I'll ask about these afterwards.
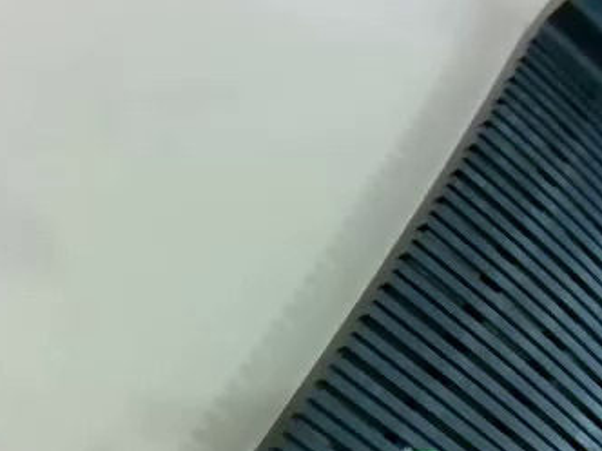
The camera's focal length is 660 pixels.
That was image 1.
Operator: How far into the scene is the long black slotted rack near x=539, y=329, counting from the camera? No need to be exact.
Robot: approx. 27 centimeters
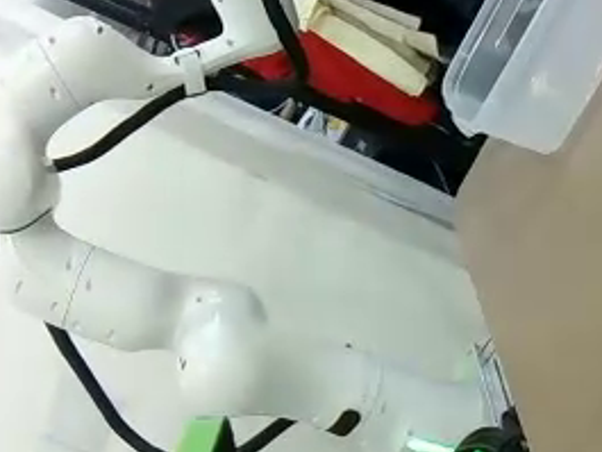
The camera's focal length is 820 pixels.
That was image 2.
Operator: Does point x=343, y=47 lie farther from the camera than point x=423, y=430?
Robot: yes
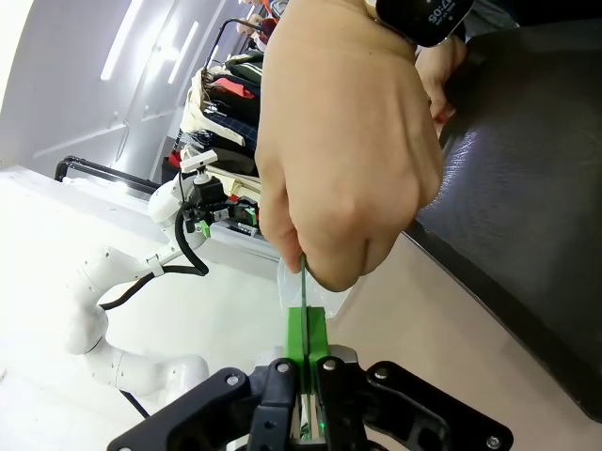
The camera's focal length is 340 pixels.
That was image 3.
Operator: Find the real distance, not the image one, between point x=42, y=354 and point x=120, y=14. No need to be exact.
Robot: approx. 283 centimeters
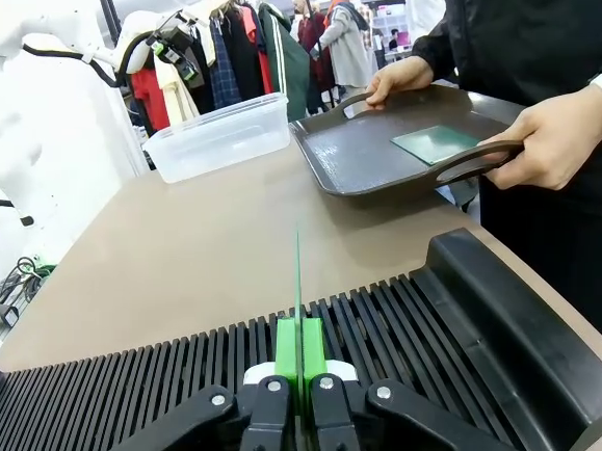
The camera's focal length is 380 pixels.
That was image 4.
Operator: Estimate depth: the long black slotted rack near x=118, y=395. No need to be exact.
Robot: approx. 23 centimeters
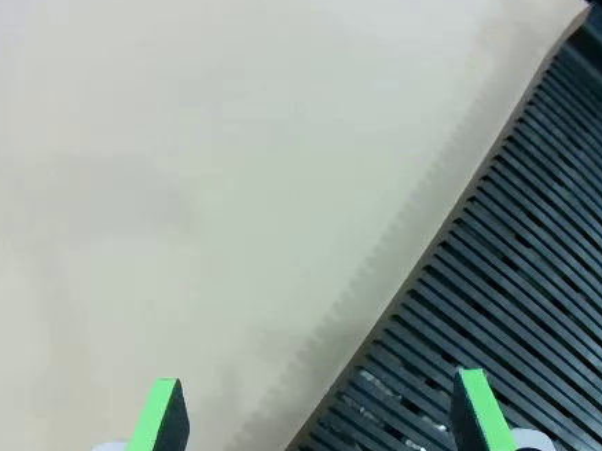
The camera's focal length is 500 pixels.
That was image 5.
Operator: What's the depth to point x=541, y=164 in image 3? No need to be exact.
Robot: approx. 24 centimeters
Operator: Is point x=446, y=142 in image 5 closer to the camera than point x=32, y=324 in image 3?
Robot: yes
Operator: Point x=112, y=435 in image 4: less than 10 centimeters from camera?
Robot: no
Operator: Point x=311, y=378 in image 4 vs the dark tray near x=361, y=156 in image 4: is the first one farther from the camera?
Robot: no
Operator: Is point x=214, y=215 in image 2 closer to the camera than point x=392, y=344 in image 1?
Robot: no
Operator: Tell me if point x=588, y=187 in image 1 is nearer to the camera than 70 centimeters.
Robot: yes
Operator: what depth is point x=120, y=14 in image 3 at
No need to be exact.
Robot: approx. 216 centimeters
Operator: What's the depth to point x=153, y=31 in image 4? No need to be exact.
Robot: approx. 77 centimeters
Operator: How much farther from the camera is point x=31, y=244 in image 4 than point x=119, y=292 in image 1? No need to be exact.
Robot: 57 centimeters
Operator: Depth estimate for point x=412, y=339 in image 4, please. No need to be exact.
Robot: approx. 22 centimeters
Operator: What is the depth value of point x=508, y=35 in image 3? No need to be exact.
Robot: approx. 30 centimeters
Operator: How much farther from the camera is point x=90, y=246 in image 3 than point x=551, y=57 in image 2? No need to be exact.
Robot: 93 centimeters
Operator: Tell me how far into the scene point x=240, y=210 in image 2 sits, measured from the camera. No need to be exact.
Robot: approx. 204 centimeters
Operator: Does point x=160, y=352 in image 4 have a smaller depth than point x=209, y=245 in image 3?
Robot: yes
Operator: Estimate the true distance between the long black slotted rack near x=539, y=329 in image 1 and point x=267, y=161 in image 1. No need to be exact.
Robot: approx. 14 centimeters
